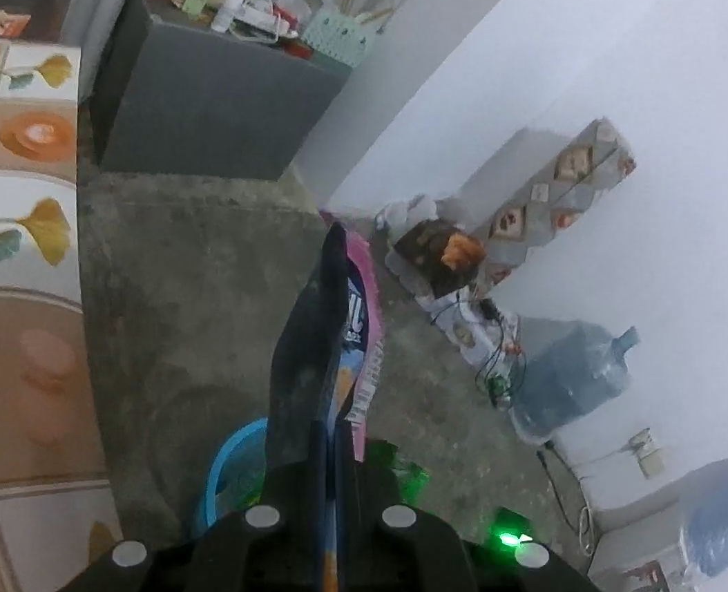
distant one of the spot at (385, 28), the spot at (95, 10): the spot at (385, 28)
Distance (the spot at (586, 195), the spot at (407, 223)): 60 cm
the spot at (586, 195) depth from viewpoint: 115 cm
depth of the spot at (264, 242): 106 cm
the spot at (233, 567) to the spot at (264, 242) dist: 104 cm
the spot at (394, 99) camera depth: 110 cm
